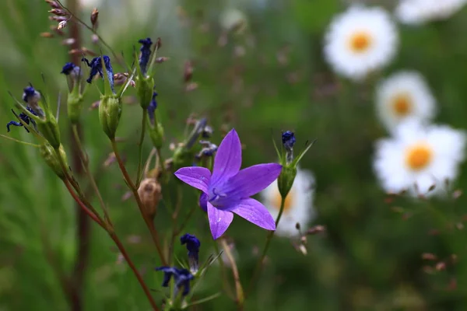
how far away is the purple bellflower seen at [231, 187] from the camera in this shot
0.239 metres

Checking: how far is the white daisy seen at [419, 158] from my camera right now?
0.462 metres

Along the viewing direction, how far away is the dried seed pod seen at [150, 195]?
0.236 metres

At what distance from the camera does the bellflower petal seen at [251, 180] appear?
0.232 metres

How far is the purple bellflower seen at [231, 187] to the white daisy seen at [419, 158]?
0.246 metres

